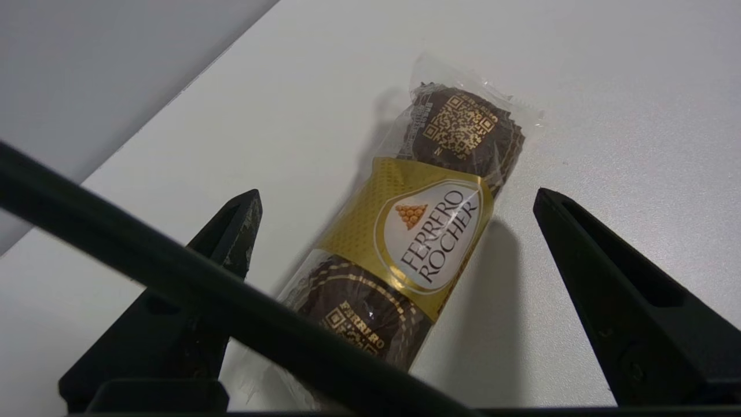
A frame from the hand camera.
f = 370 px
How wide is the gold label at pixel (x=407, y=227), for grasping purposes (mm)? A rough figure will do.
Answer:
41
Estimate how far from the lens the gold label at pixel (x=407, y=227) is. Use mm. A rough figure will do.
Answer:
107
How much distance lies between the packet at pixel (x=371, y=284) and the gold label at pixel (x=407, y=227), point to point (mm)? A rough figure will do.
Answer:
19
